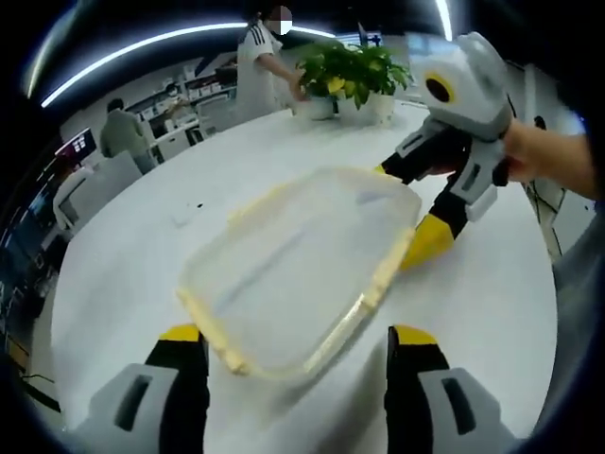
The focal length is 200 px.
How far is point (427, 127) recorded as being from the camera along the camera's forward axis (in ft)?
0.489

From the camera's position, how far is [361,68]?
418 millimetres

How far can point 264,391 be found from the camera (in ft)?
0.375

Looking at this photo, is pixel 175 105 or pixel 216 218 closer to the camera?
pixel 216 218

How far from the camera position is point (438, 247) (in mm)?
117

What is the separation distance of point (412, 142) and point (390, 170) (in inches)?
1.56

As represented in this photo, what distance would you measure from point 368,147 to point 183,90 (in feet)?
17.979

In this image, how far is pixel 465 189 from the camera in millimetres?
104

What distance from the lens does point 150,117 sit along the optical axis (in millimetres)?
3173

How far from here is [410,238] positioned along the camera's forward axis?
0.125 m

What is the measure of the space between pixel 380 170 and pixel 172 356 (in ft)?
0.717

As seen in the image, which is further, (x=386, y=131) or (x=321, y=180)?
(x=386, y=131)

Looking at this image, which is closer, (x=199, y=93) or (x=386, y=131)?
(x=386, y=131)

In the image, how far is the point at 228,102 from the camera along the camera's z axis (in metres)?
2.099

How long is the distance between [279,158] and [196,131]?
2603 millimetres

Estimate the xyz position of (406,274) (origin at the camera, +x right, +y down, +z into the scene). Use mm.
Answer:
(103, 39, 170)

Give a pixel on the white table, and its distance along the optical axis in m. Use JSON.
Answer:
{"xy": [151, 246], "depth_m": 0.262}

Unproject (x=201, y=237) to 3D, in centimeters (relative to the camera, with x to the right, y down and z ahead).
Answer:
(-13.6, 0.5, 25.5)
